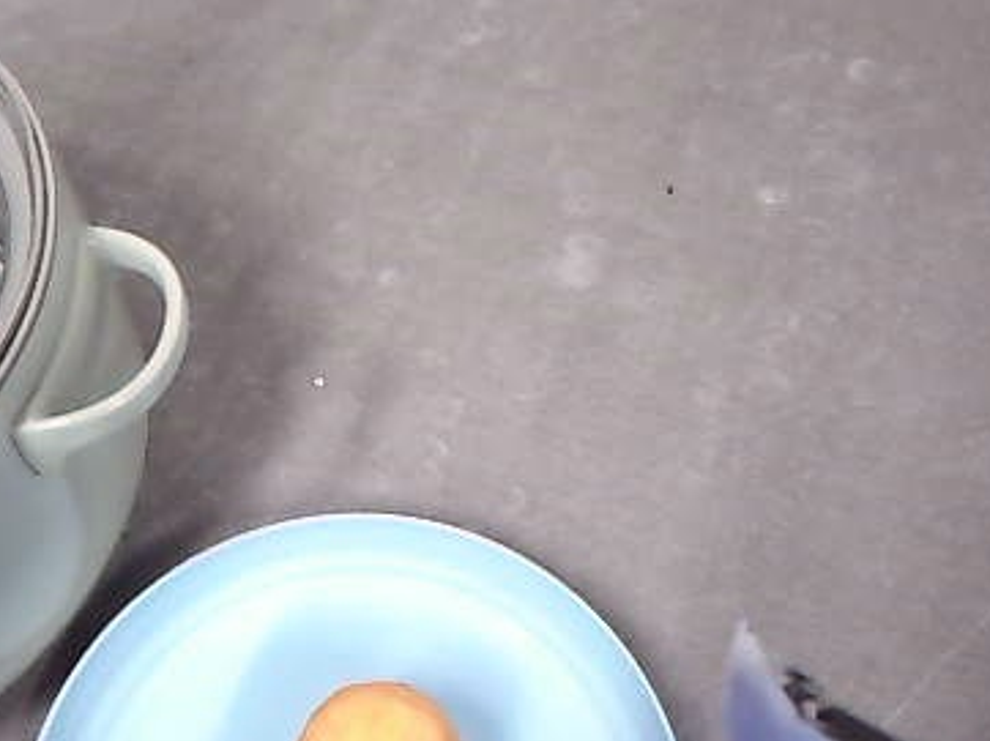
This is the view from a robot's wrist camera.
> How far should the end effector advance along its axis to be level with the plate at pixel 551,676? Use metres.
0.230 metres
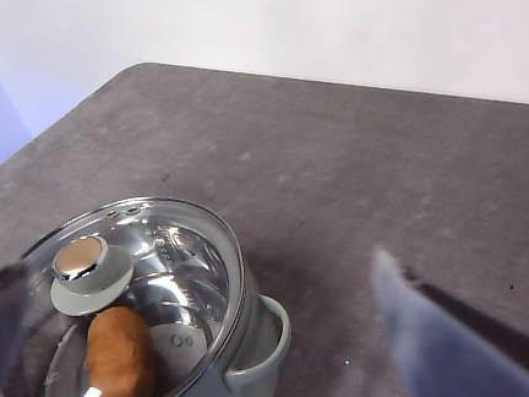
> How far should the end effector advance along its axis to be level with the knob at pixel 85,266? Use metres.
0.273 metres
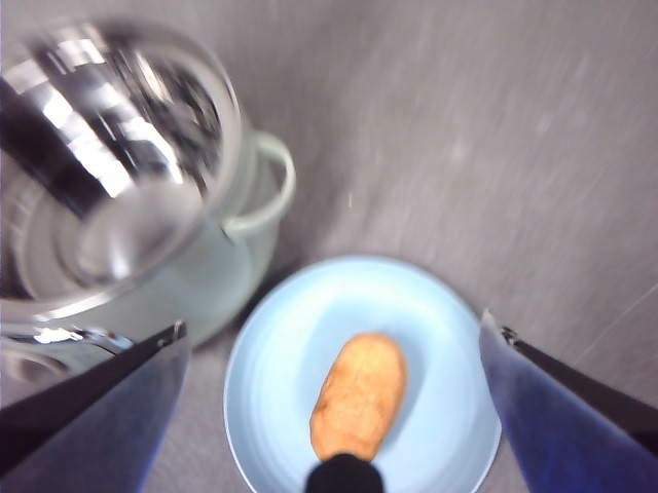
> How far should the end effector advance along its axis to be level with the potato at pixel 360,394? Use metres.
0.128 metres
